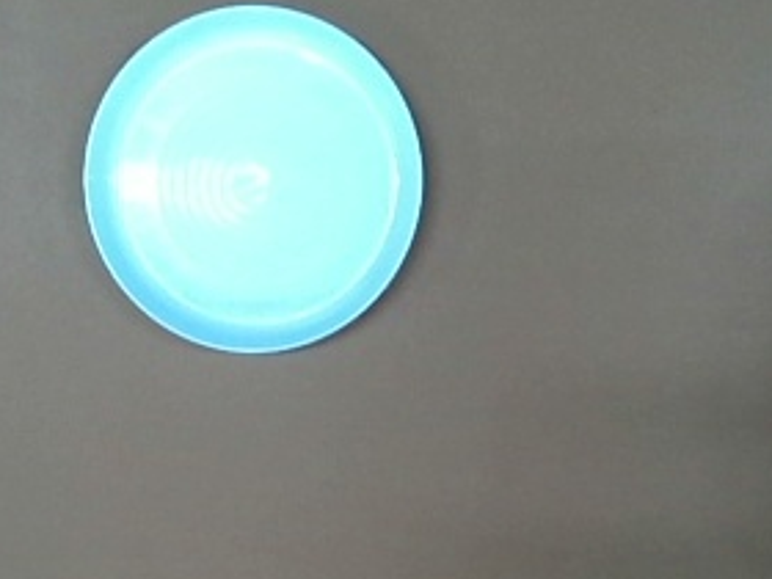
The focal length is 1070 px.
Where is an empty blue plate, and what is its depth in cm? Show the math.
Location: (255, 180)
Opposite edges: (253, 6), (253, 351)
Size in the image = 351 - 6 = 345 px
Real size ≈ 18.5 cm
Depth = focal length * real size / size in the image = 1070 * 18.5 / 345 = 57.4 cm
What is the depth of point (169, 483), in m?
0.625
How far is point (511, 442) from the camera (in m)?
0.612
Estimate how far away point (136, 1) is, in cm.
58.4
